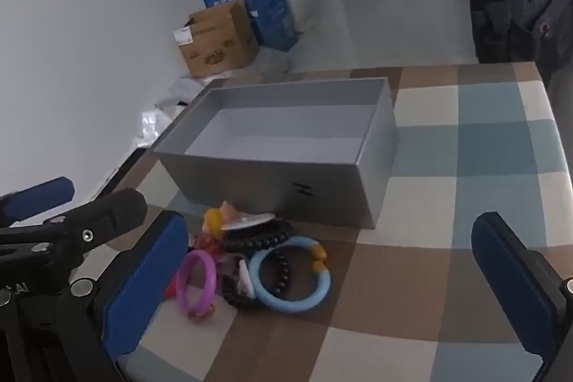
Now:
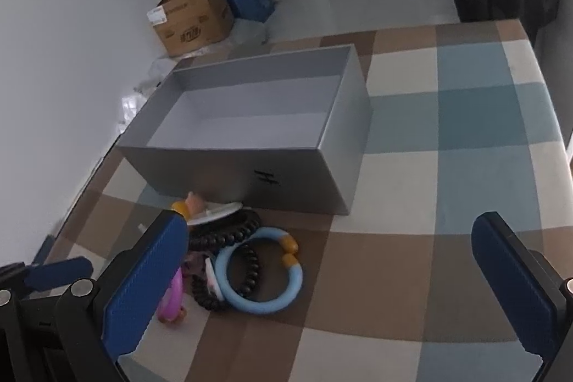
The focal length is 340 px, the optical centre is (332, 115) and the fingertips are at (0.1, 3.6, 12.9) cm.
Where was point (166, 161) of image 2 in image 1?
[204, 169]
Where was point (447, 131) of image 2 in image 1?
[466, 159]
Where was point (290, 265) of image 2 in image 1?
[319, 271]
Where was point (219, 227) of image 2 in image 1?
[254, 233]
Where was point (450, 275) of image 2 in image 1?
[465, 285]
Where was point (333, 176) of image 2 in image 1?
[366, 191]
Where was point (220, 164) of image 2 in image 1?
[258, 175]
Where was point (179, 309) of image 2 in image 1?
[209, 305]
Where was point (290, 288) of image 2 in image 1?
[319, 290]
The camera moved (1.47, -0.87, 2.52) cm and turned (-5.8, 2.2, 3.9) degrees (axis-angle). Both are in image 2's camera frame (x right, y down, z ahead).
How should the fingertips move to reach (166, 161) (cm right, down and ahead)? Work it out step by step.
Match in image 1: (204, 169)
Lens distortion: too large to triangulate
Depth ≈ 21.9 cm
Right of the camera ≈ -11.7 cm
Down from the camera ≈ 3.3 cm
From the fingertips = (right, down, depth) - fingertips = (-11.7, 3.3, 21.9) - (0.1, 3.6, 12.9) = (-11.8, -0.3, 9.0) cm
Between the fingers? no
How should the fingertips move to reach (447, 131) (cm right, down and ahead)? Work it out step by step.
Match in image 1: (466, 159)
Lens distortion: too large to triangulate
Depth ≈ 23.1 cm
Right of the camera ≈ 8.2 cm
Down from the camera ≈ 1.1 cm
From the fingertips = (right, down, depth) - fingertips = (8.2, 1.1, 23.1) - (0.1, 3.6, 12.9) = (8.1, -2.5, 10.2) cm
Between the fingers? no
